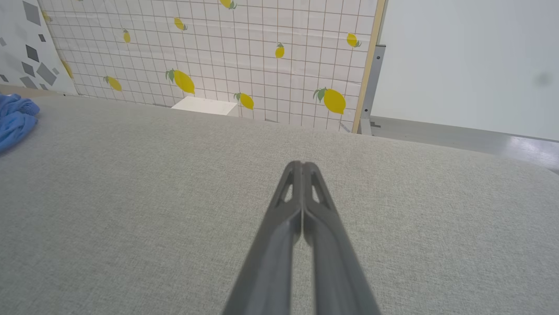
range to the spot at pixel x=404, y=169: 35.2 cm
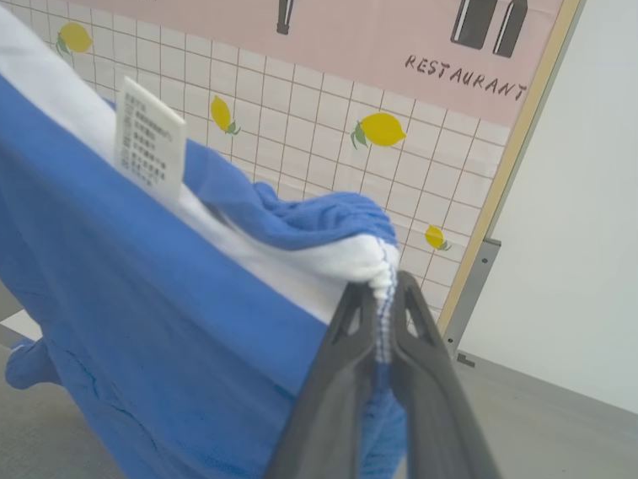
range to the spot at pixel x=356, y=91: 63.2 cm
